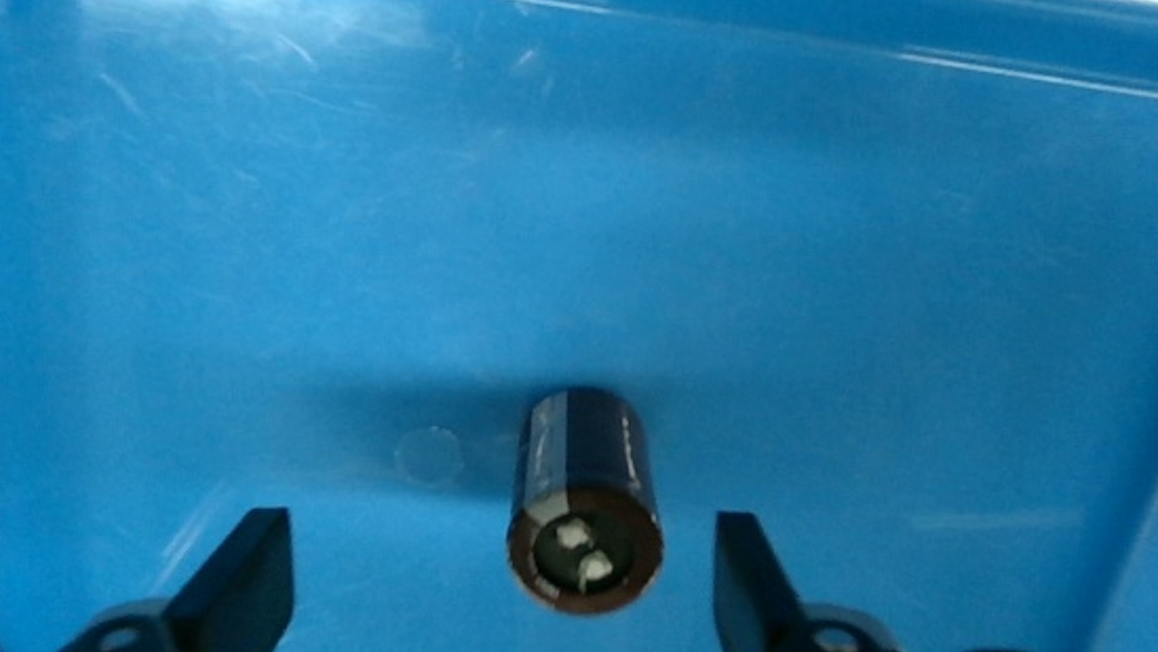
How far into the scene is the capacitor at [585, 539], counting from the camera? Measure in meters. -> Measured from the camera, the capacitor at [585, 539] is 0.155 m away.
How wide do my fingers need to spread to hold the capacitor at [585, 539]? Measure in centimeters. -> To fit around the capacitor at [585, 539], the fingers should spread 2.7 cm.
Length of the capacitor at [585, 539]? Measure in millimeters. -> In the real world, the longest dimension of the capacitor at [585, 539] is about 48 mm.
